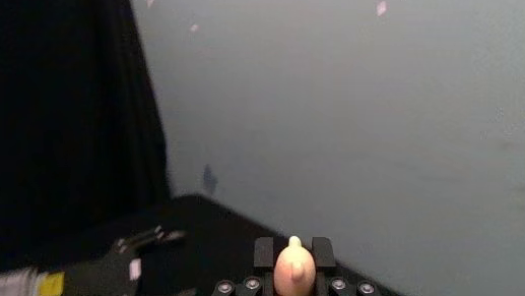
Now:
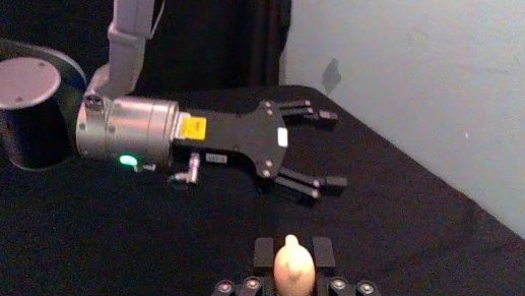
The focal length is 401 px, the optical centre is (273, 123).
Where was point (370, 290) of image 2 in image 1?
on the gripper
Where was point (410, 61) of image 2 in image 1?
[260, 156]
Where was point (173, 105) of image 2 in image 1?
[26, 272]
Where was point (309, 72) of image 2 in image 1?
[191, 181]
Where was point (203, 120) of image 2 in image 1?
[60, 276]
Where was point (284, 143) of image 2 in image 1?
[137, 274]
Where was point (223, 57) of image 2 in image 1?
[110, 188]
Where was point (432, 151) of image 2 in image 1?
[298, 227]
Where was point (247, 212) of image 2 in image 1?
out of view
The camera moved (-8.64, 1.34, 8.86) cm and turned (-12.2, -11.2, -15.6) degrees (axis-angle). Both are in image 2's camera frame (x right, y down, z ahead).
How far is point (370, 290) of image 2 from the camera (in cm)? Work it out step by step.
Same point in image 1: it moves with the camera, so can't triangulate
Depth by eye ≈ 13.2 cm
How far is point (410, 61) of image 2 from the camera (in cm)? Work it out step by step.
Same point in image 1: (260, 156)
Lens distortion: small
With the camera's turn undone = (260, 156) rotated by (12.2, 11.2, 15.6) degrees = (342, 77)
Parallax in x = 342 - 410 = -68 px
Pixels from centre = 342 - 273 = 69 px
Depth = (focal length * move right - pixels from centre * move ahead) / parallax = (401 * (-8.64) - 69 * 8.86) / (-68) = (-3464.64 - 611.34) / (-68) = -4075.98 / (-68) = 59.9 cm
